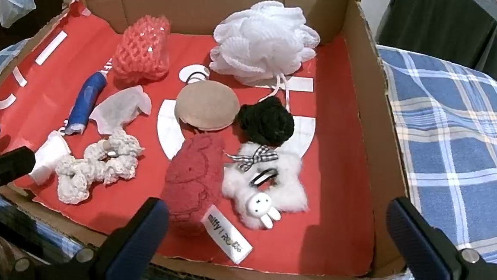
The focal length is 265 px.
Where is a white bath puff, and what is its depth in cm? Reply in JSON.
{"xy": [263, 40], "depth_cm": 20.7}
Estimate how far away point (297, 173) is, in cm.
18.2
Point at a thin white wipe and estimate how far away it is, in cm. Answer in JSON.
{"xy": [123, 109], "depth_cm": 20.1}
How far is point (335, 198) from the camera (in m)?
0.173
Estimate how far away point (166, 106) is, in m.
0.223
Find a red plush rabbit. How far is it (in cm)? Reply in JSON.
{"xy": [194, 183], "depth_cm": 14.6}
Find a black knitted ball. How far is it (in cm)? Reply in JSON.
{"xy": [265, 122], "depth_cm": 19.1}
